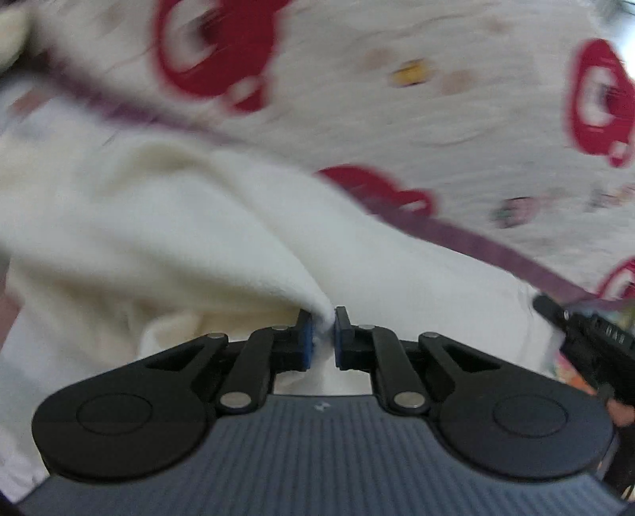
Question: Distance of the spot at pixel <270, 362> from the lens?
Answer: Roughly 8.5 cm.

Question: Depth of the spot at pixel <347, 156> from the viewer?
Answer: Roughly 40.9 cm.

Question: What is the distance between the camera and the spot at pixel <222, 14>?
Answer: Looks like 27.8 cm.

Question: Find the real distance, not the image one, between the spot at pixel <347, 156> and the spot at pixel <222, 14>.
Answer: Best guess: 27.5 cm.

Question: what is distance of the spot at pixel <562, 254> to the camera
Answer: The camera is 44.7 cm from the spot at pixel <562, 254>.

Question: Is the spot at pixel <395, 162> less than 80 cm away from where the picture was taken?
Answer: yes

